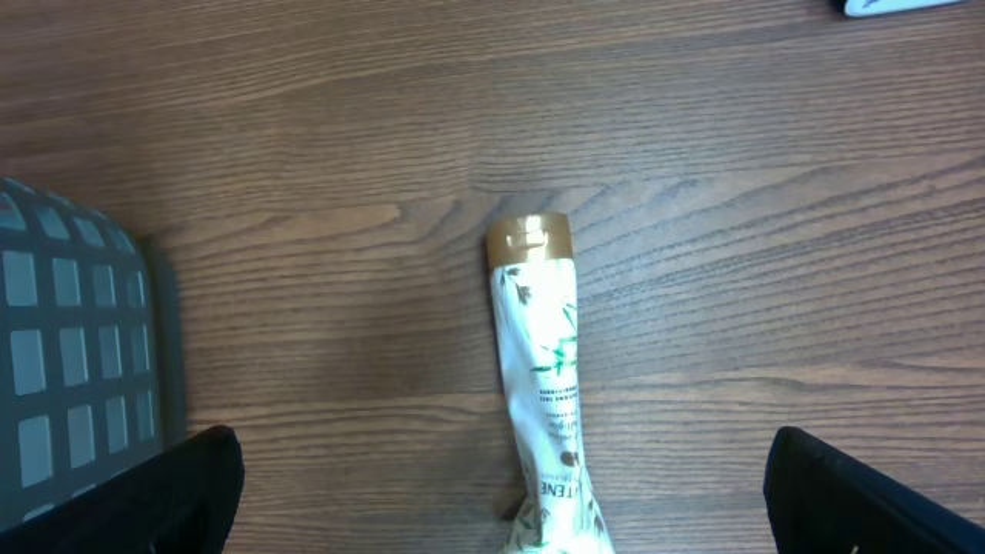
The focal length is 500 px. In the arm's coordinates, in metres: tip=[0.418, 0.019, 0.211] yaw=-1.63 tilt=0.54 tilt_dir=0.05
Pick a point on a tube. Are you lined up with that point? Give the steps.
Tube: pixel (559, 523)
Where the gripper would land: (513, 367)
Gap right in the image ~ 0.024 m
Gap up in the image ~ -0.077 m
Image right, in the arm's axes = (cos(yaw), sin(yaw)) = (cos(-1.63), sin(-1.63)) = (-0.059, -0.998)
Image up, in the arm's axes = (-sin(yaw), cos(yaw)) = (0.998, -0.059)
Move = gap right * image right + gap up * image up = 0.024 * (-0.059, -0.998) + (-0.077) * (0.998, -0.059) = (-0.078, -0.019) m
New position = tip + move = (0.418, 0.019) + (-0.078, -0.019) = (0.340, 0.000) m
Distance to move = sqrt((-0.078)**2 + (-0.019)**2) = 0.080 m
Lined up (within 0.02 m)? 0.080 >= 0.02, so no
